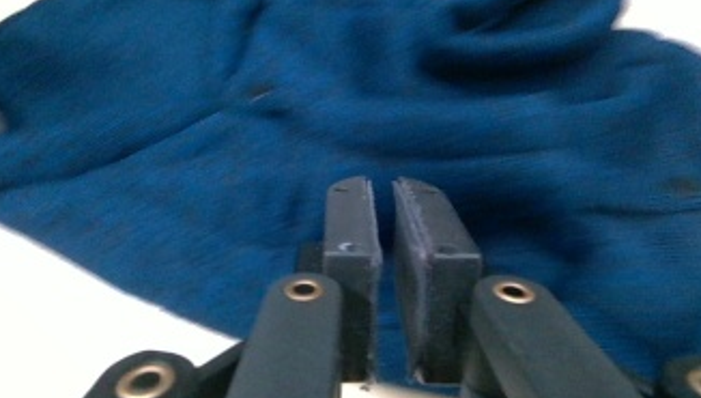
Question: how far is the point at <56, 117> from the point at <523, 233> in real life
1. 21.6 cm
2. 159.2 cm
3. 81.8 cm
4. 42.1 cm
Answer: 1. 21.6 cm

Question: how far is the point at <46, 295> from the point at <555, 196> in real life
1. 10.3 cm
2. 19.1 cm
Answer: 2. 19.1 cm

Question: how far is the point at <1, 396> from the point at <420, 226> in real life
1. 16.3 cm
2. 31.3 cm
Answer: 1. 16.3 cm

